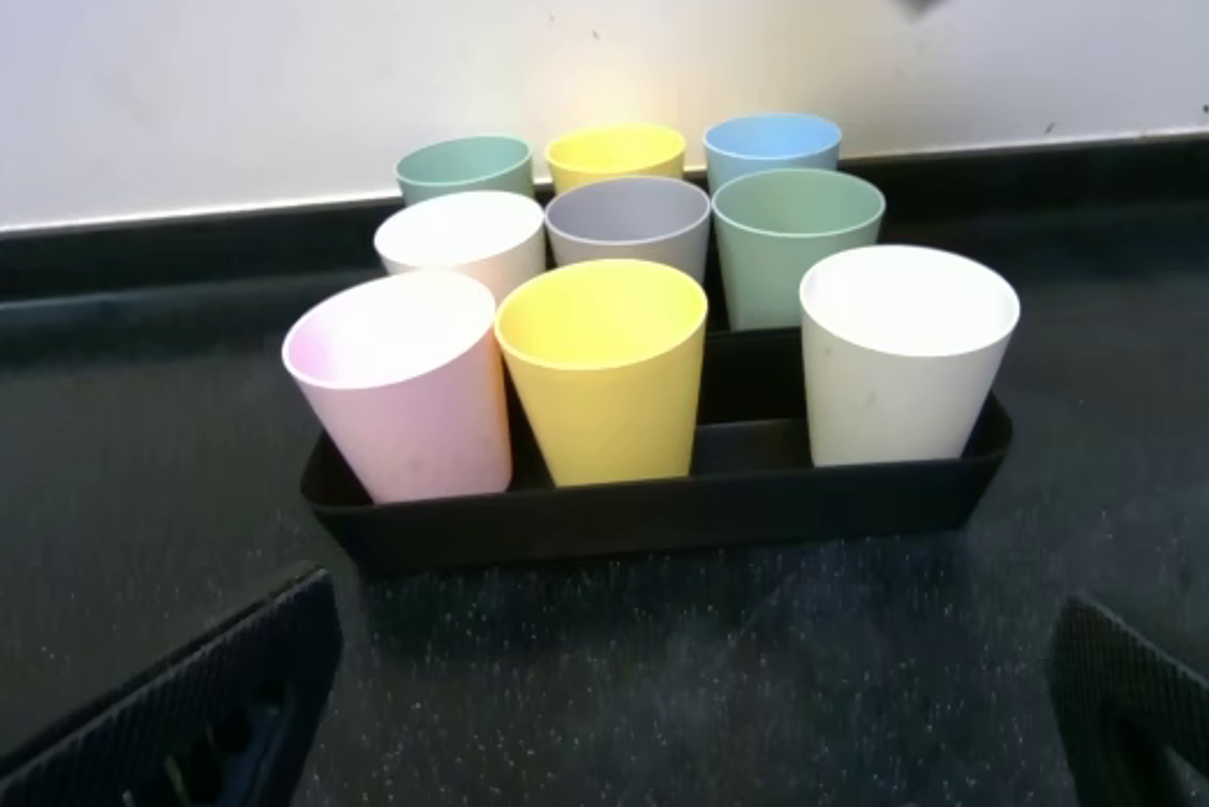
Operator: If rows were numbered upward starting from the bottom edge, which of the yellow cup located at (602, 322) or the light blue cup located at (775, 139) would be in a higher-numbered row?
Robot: The light blue cup
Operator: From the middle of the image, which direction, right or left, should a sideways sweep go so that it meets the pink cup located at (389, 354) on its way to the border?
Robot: Left
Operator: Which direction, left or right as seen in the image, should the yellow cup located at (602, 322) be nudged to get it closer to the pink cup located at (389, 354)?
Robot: Left
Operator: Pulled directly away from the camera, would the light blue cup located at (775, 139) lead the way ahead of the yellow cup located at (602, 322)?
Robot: Yes
